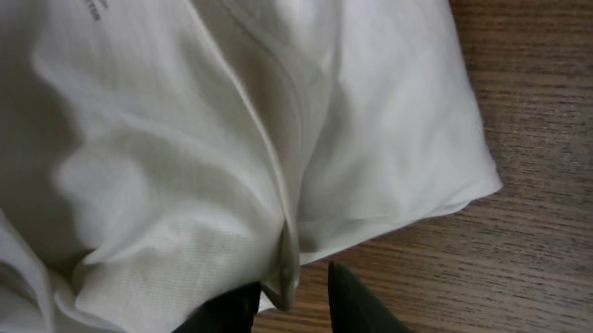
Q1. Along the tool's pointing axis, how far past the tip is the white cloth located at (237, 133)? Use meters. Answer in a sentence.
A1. Only counting the approach direction, the white cloth located at (237, 133) is forward of the fingertip plane by 0.019m.

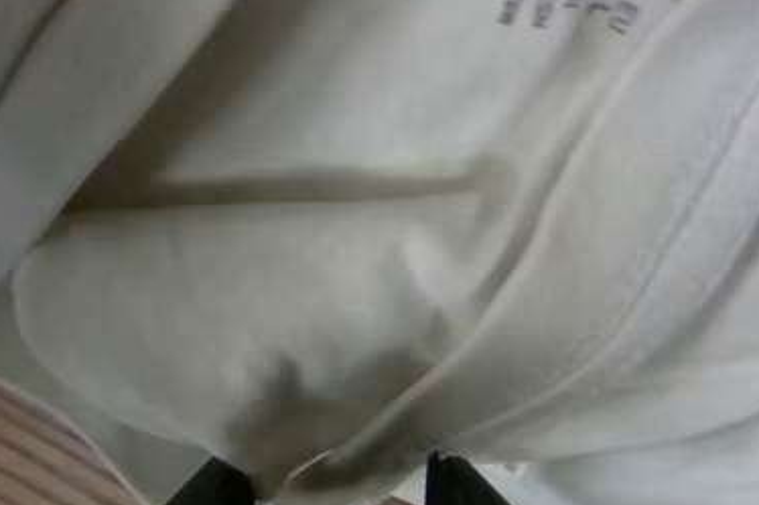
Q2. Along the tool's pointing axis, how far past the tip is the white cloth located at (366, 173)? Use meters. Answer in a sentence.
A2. Only counting the approach direction, the white cloth located at (366, 173) is forward of the fingertip plane by 0.009m.

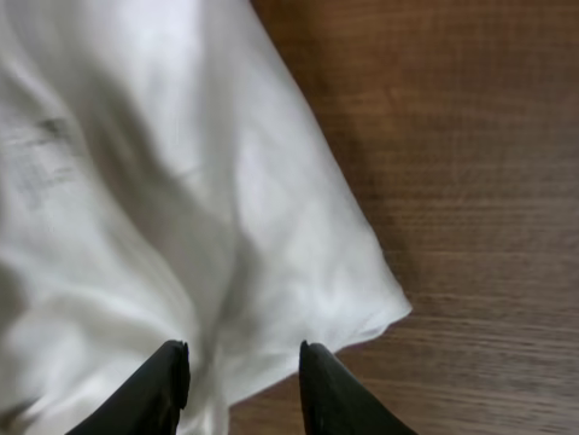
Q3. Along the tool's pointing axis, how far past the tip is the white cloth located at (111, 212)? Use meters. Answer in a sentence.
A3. Only counting the approach direction, the white cloth located at (111, 212) is forward of the fingertip plane by 0.062m.

